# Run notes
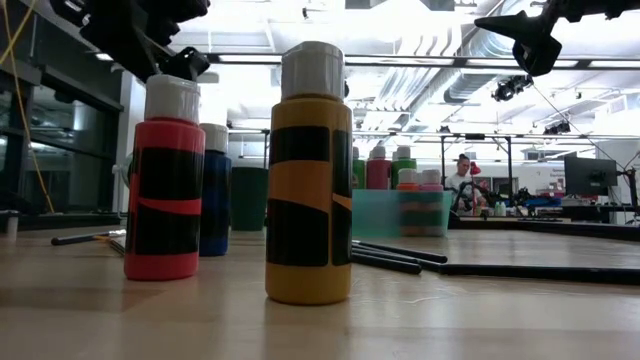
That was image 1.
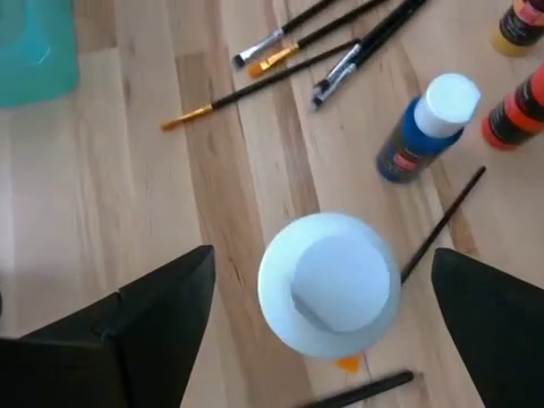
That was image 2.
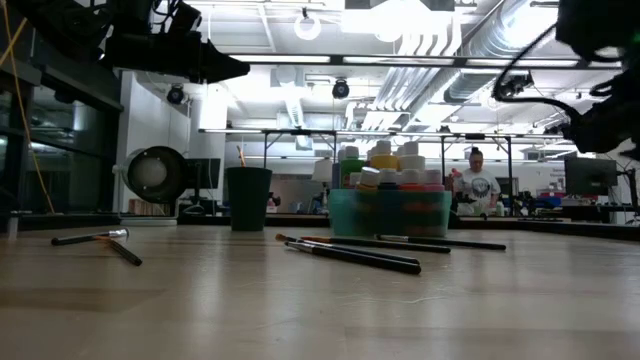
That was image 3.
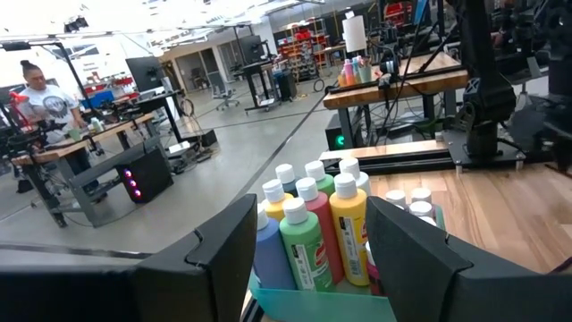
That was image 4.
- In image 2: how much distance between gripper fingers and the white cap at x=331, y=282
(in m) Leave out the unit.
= 0.004
